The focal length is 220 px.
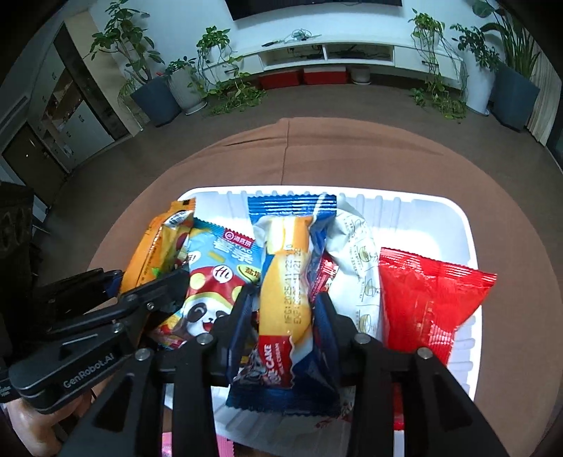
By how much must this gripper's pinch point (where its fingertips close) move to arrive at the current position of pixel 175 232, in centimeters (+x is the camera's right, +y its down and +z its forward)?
(-7.3, -4.3, 0.5)

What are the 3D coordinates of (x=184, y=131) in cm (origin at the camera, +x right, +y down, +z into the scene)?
(-79.6, -91.1, 147.3)

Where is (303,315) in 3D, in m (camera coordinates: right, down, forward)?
(0.010, 0.034, 0.098)

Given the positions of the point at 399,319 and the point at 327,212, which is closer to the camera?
the point at 399,319

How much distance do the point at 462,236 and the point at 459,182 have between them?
96 mm

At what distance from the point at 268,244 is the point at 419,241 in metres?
0.13

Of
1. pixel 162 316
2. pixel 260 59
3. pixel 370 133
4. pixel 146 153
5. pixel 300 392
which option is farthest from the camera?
pixel 146 153

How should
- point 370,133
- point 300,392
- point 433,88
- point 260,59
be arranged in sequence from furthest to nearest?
point 260,59
point 433,88
point 370,133
point 300,392

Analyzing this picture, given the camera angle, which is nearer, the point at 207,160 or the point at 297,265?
the point at 297,265

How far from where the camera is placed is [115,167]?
167.7cm

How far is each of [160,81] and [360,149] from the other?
2.10m

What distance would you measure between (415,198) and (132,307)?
210 millimetres

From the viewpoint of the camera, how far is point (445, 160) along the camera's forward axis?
191 mm

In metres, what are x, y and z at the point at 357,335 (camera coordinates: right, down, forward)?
(0.029, 0.036, 0.075)

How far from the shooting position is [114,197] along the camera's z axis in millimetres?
1402

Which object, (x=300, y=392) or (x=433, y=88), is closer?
(x=300, y=392)

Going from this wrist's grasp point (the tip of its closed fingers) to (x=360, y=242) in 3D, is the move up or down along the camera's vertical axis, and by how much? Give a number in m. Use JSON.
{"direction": "up", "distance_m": 0.037}

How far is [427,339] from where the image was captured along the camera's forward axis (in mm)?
81

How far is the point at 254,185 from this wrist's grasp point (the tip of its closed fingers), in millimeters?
149

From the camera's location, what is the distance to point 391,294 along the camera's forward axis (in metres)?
0.10

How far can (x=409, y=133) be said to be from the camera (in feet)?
0.74

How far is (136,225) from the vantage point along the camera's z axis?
24.8cm

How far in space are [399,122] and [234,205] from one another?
1.21 metres

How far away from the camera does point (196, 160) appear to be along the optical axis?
294 millimetres

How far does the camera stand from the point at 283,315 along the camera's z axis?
3.81 inches

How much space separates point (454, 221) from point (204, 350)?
0.19 meters

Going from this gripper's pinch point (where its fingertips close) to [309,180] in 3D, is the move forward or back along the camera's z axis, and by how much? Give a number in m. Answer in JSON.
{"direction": "forward", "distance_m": 0.090}
